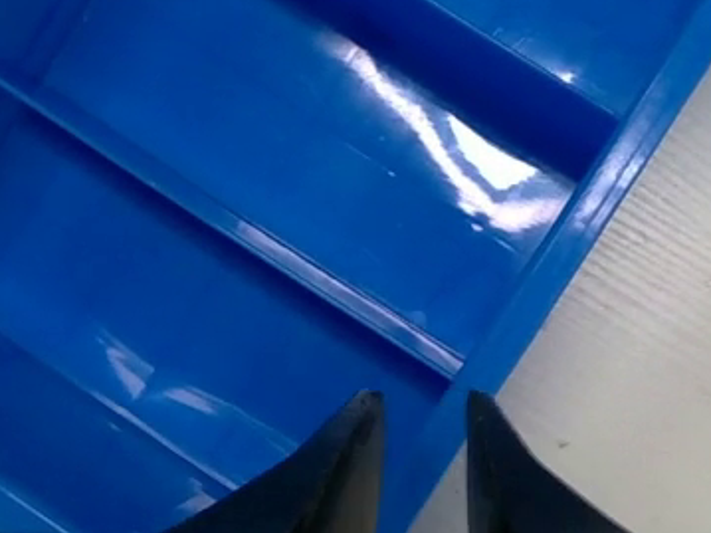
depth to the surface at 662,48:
25.3 cm
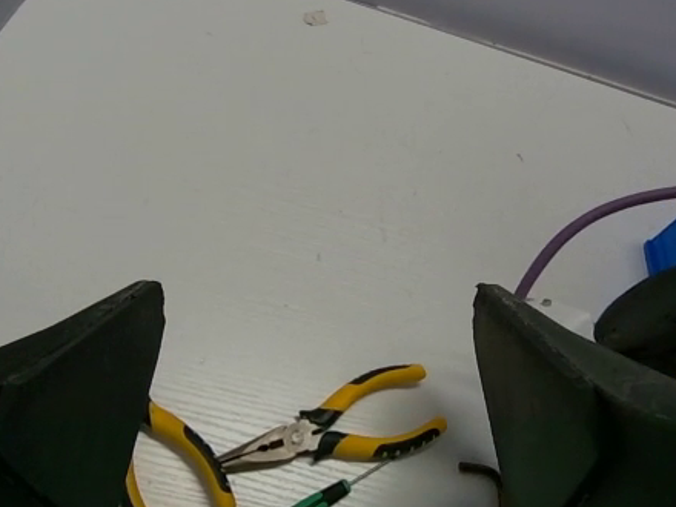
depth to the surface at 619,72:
75.0 cm
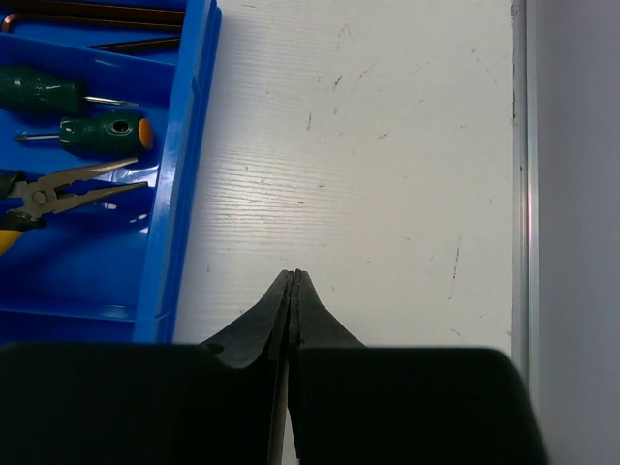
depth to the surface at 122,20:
29.4 cm
